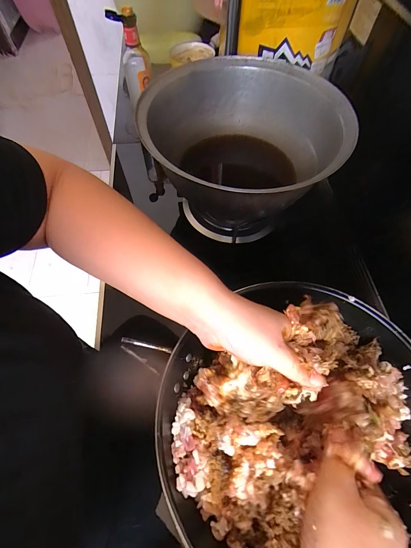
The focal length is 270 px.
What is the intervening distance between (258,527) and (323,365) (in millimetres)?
171

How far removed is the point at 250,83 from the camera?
0.543m

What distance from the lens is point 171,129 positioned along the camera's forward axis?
56.1cm

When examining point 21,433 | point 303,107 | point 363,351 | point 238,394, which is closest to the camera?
point 21,433

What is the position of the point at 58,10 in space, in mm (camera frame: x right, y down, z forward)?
(-669, -1196, 1215)

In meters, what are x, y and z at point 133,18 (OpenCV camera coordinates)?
(-0.140, -0.498, 0.520)

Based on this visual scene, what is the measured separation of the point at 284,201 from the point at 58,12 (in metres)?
1.538

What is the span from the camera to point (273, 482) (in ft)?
0.742

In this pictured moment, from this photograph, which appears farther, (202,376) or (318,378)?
(202,376)

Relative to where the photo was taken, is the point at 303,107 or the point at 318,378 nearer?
the point at 318,378

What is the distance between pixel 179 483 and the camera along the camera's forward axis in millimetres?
255

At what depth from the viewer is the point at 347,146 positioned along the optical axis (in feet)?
1.314

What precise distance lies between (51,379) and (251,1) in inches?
27.92

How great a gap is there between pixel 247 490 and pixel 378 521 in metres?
0.094

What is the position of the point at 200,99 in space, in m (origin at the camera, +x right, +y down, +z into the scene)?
(-0.011, -0.363, 0.556)

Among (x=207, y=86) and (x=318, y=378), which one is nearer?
(x=318, y=378)

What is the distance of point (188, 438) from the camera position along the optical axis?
0.268m

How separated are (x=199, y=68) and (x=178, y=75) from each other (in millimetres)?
44

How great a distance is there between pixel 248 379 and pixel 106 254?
0.183 m

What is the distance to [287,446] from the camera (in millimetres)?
256

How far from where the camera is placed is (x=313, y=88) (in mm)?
495

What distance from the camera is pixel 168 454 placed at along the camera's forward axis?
27.7 centimetres

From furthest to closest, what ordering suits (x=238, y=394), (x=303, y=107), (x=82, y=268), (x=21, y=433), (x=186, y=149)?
1. (x=186, y=149)
2. (x=303, y=107)
3. (x=82, y=268)
4. (x=238, y=394)
5. (x=21, y=433)
